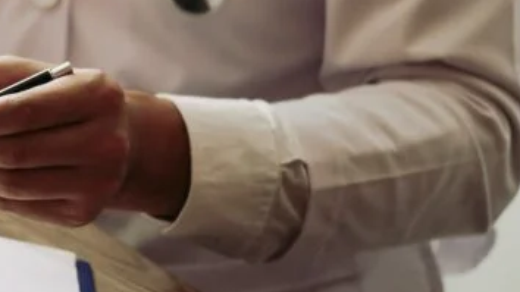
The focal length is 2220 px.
The shirt cuff @ (237,179) has a depth from the camera of 118 cm.
In this image, the depth of the spot at pixel (438,113) is roughly 123 cm.
The estimated depth of the spot at pixel (419,69) from the camera is 126 cm.
Along the camera's viewing axis, the spot at pixel (409,21) is 124 cm out.
In the real scene, the spot at pixel (372,37) and the shirt cuff @ (237,179) are separated by 14 cm, point to point.
